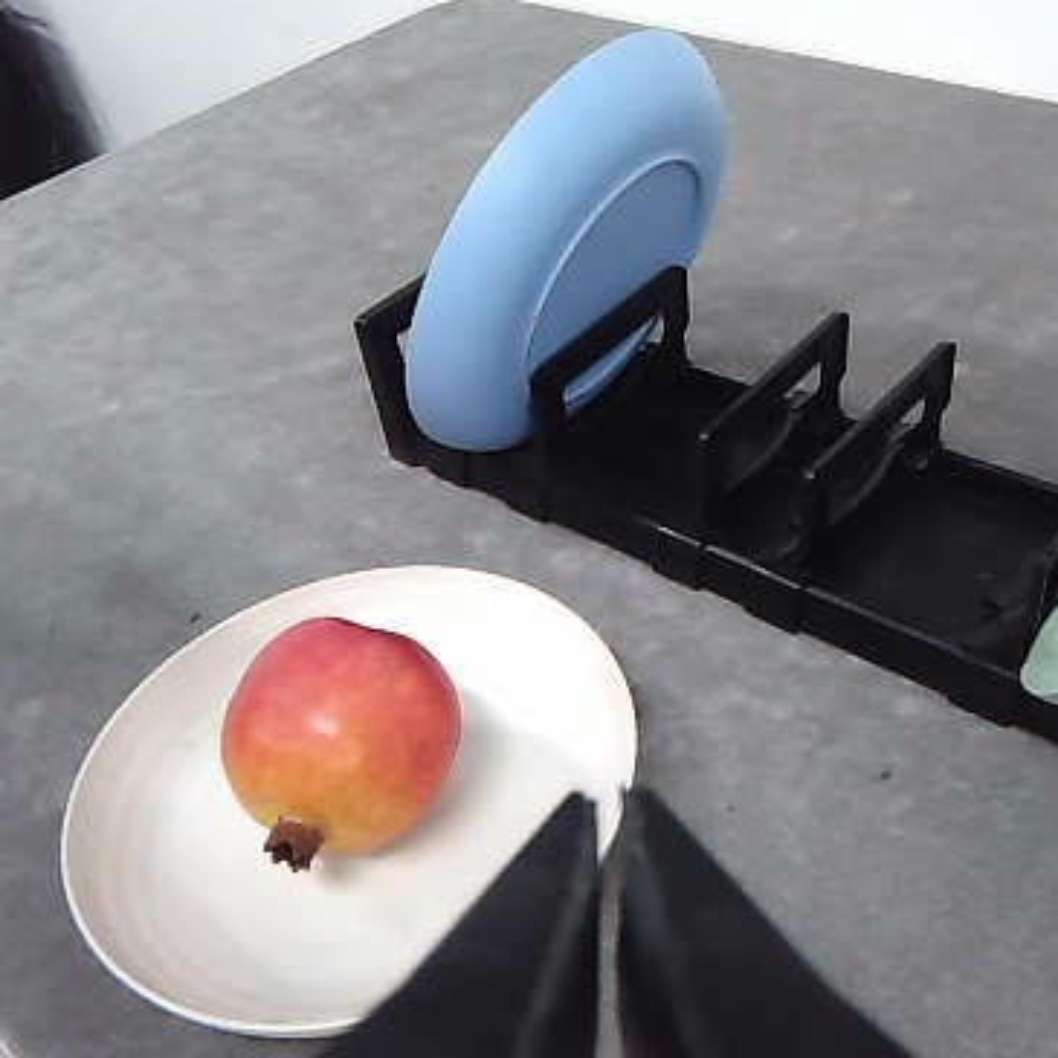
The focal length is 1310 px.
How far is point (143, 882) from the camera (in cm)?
45.1
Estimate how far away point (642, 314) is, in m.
0.59
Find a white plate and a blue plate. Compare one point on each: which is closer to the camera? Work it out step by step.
White plate: at (242, 943), depth ≈ 43.5 cm
Blue plate: at (589, 198), depth ≈ 49.8 cm
Compare the depths: 43.5 < 49.8
Answer: white plate
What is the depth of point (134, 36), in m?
1.61
